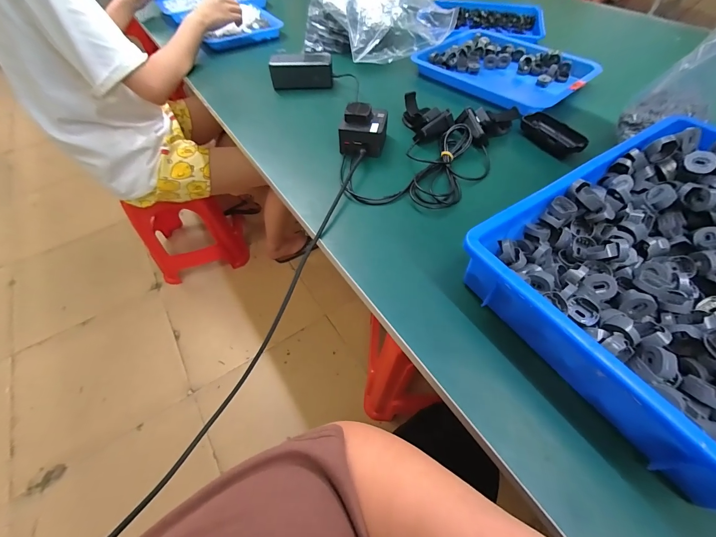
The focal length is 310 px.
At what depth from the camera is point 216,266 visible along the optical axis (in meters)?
1.24

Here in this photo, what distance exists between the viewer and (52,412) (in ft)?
2.97

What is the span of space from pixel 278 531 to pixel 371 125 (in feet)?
1.64

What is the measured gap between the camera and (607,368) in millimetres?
234

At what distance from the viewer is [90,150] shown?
0.72 m

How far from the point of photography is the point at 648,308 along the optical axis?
0.954 ft

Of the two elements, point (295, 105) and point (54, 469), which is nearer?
point (295, 105)

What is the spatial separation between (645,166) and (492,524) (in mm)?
448

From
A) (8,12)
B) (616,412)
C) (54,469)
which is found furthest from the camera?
(54,469)

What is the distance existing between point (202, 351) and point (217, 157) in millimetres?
768

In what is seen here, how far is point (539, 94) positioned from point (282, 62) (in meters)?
0.55

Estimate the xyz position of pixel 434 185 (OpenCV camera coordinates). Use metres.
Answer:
(0.117, -0.128, 0.469)

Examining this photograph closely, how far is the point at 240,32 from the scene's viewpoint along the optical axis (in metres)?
0.83

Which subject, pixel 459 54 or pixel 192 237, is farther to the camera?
pixel 192 237

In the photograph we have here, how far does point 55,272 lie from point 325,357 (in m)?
1.04

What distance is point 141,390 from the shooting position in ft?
3.29

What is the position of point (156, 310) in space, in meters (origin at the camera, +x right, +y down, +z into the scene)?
(-0.741, 0.155, 1.126)

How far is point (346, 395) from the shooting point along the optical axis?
97.9 centimetres

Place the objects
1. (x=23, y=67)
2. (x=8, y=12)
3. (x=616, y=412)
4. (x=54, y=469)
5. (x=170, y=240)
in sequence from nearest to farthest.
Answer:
(x=616, y=412)
(x=8, y=12)
(x=23, y=67)
(x=54, y=469)
(x=170, y=240)

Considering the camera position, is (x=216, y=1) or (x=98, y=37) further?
(x=216, y=1)

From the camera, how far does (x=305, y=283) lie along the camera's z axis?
1.14 meters

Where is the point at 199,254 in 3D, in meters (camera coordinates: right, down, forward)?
(-0.623, -0.054, 1.201)

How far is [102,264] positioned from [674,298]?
155.2 cm
